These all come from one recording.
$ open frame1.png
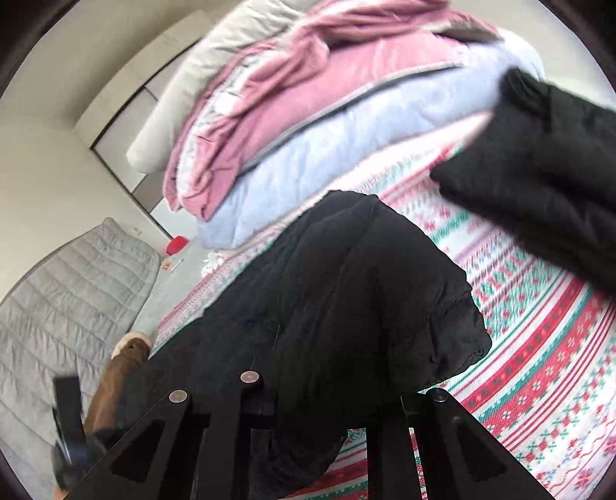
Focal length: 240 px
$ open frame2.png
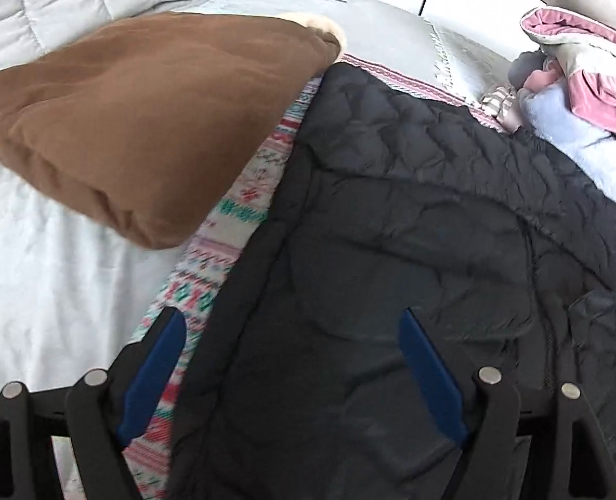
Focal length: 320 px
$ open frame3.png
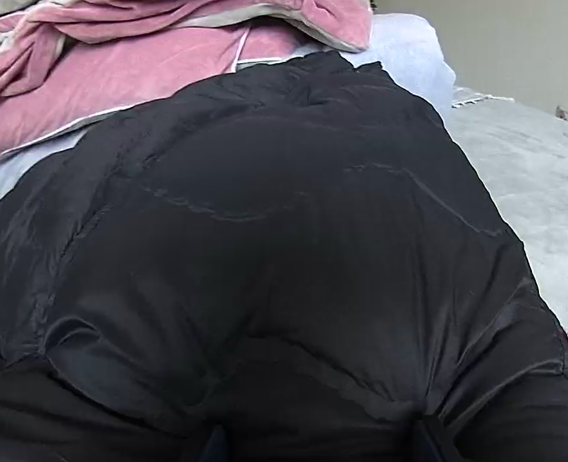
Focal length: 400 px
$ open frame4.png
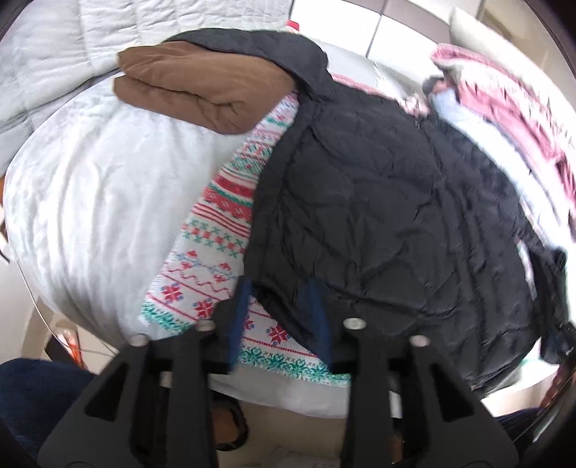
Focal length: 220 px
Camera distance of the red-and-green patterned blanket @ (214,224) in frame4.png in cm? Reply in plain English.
It's 19.6 cm away.
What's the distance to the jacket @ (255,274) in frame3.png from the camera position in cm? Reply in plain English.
Estimated at 11.2 cm.
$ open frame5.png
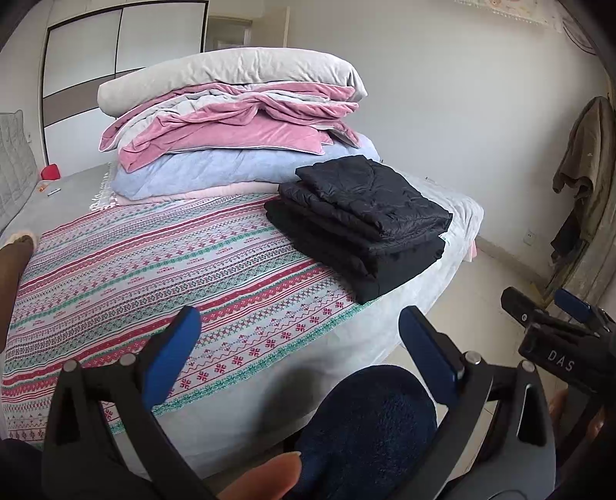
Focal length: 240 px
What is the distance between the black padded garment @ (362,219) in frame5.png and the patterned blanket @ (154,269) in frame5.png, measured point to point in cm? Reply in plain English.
~42.5 cm
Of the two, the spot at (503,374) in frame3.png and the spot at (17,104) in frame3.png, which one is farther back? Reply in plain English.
The spot at (17,104) in frame3.png, by depth.
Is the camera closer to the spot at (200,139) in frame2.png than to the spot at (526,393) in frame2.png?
no
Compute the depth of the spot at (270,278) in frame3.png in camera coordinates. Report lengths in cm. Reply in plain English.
The spot at (270,278) in frame3.png sits about 11.0 cm away.
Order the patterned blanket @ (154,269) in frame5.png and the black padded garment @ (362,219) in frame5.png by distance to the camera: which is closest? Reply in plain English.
The closer one is the black padded garment.
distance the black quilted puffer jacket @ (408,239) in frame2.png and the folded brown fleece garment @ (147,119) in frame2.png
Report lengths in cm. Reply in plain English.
Approximately 23.7 cm.
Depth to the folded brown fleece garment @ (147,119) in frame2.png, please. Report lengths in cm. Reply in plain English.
22.1 cm.
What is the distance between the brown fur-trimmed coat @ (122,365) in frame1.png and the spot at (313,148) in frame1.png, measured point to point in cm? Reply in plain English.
72.1 cm
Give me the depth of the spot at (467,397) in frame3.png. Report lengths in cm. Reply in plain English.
The spot at (467,397) in frame3.png sits about 9.2 cm away.
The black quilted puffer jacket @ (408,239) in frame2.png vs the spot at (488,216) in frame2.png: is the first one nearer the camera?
yes
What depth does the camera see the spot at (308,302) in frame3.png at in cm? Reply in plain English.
10.5 cm or so.
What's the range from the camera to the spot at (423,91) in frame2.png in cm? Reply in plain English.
54.5 cm.
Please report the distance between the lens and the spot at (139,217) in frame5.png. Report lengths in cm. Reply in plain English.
Maybe 60.8 cm.
